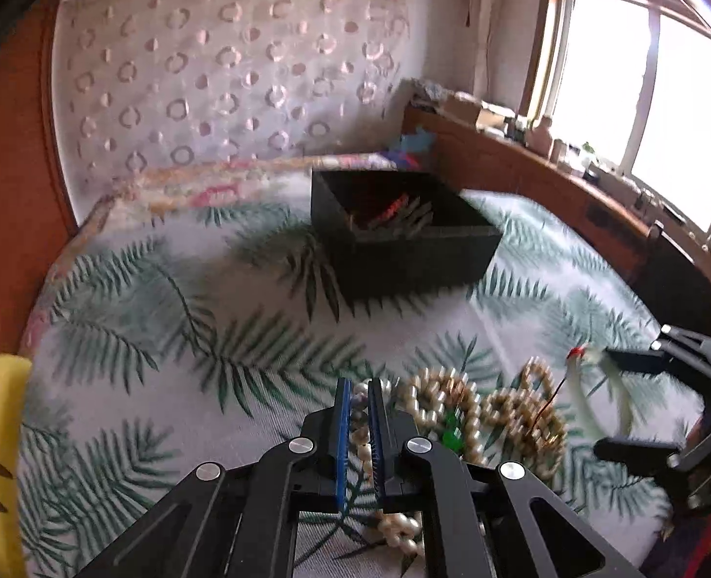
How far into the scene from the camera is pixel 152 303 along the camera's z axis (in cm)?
19.6

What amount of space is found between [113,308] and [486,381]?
28.9cm

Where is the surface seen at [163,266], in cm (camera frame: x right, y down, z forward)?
(-17.2, -2.4, 23.0)

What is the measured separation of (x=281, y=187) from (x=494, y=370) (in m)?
1.05

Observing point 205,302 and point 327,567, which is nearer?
point 327,567

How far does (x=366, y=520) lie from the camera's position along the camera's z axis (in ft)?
0.36

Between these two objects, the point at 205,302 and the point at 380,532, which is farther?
the point at 205,302

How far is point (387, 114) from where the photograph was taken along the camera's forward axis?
77.70 inches

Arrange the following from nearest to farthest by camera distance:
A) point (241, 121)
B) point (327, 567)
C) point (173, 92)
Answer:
point (327, 567) < point (173, 92) < point (241, 121)

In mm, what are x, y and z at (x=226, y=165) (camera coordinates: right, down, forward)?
(-591, -579, 1209)

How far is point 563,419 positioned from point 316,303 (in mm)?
200

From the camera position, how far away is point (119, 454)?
11.0 centimetres

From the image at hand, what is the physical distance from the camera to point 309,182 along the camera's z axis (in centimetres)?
112.1

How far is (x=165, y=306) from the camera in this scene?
0.20 metres

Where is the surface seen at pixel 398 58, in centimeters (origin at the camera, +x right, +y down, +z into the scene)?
(29.9, -168.5, 168.7)

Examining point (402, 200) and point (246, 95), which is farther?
point (246, 95)

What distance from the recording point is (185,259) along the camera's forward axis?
0.782 feet

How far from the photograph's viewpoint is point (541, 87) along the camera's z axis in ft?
4.54

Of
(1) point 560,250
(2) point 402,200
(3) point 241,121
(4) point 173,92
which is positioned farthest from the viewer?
(3) point 241,121

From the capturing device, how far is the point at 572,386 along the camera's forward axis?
12.2 cm

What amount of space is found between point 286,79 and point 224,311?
1.98m

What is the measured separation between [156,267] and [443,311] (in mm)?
250

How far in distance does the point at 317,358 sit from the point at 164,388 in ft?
0.33
